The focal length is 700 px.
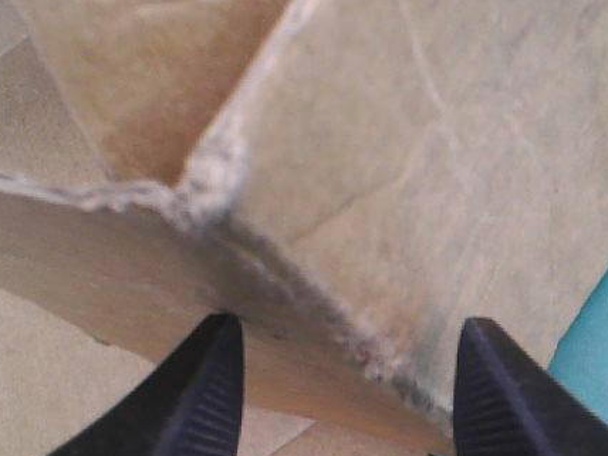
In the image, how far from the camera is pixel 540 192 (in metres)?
0.156

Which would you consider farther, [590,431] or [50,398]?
[50,398]

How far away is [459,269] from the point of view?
139mm

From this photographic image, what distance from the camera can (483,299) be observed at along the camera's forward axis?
15.6 cm

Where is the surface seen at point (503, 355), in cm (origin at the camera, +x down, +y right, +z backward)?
(1.9, 2.9, -10.2)

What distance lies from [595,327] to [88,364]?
0.196m

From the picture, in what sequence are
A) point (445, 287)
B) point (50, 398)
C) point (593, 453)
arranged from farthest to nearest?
1. point (50, 398)
2. point (445, 287)
3. point (593, 453)

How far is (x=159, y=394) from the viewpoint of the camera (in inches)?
3.65

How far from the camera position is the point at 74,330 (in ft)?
1.005

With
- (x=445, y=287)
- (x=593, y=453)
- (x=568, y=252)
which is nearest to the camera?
(x=593, y=453)

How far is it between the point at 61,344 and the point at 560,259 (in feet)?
0.689

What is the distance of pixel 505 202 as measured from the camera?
143 millimetres

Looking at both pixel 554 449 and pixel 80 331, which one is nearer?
pixel 554 449

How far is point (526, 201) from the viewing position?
152mm

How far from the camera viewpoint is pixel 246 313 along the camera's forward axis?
0.121 meters

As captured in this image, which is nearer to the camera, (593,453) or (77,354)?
(593,453)

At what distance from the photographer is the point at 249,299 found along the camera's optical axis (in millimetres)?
111

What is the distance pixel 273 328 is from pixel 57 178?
0.809ft

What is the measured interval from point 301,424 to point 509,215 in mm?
117

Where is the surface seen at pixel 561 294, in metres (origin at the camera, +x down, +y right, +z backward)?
(0.020, 0.076, -0.205)

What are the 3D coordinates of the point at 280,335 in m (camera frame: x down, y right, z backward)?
(0.019, -0.004, -0.129)

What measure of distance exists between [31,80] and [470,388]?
1.091 ft
